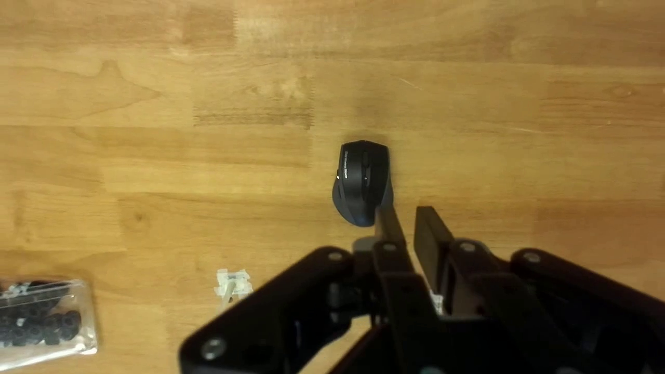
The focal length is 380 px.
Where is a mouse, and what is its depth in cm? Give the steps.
Location: (363, 186)
Opposite edges: (362, 140), (362, 226)
Size in the image = 226 - 140 = 86 px
True size ≈ 10.2 cm
Distance from the camera = focal length × true size / size in the image = 380 × 10.2 / 86 = 45.1 cm
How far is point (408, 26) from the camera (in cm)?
40.5
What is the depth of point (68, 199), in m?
0.458
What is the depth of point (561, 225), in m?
0.476
